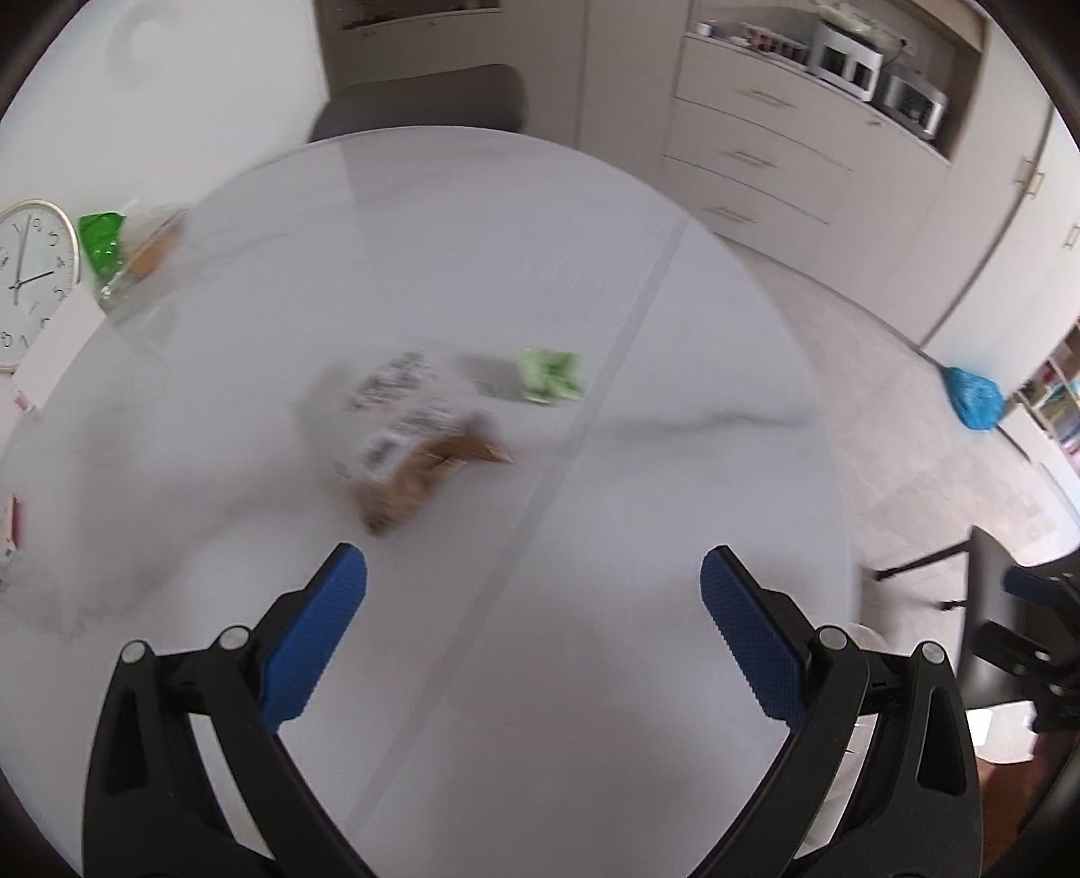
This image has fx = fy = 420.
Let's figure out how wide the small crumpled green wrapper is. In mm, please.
Approximately 37 mm.

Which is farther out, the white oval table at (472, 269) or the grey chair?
The grey chair.

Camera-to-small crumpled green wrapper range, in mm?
Approximately 261 mm.

